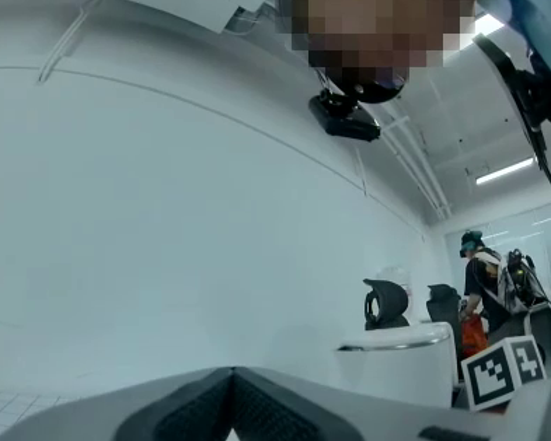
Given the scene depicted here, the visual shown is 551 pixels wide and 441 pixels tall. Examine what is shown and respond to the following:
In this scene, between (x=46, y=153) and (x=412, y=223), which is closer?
(x=46, y=153)

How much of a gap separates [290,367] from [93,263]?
0.943m

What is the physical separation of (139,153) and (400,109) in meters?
2.393

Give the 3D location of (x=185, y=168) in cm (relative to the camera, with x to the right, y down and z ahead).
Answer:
(-38.0, -23.9, 87.2)

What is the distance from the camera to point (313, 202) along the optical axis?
1.427m

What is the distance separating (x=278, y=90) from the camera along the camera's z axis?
1784mm

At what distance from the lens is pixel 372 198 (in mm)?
2249

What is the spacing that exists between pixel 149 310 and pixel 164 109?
0.932 meters

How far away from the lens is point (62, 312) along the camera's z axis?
377 mm

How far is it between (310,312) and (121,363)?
2.976 feet

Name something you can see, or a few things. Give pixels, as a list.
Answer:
- kettle (396, 359)

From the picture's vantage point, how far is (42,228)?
42.0 cm

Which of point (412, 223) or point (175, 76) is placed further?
point (412, 223)

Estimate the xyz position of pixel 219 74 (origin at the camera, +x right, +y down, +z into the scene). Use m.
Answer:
(-0.337, -1.028, 1.336)

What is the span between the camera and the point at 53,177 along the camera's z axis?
0.492 m

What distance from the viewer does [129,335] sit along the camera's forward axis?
487 mm

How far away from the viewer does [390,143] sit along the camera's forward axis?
7.690 feet
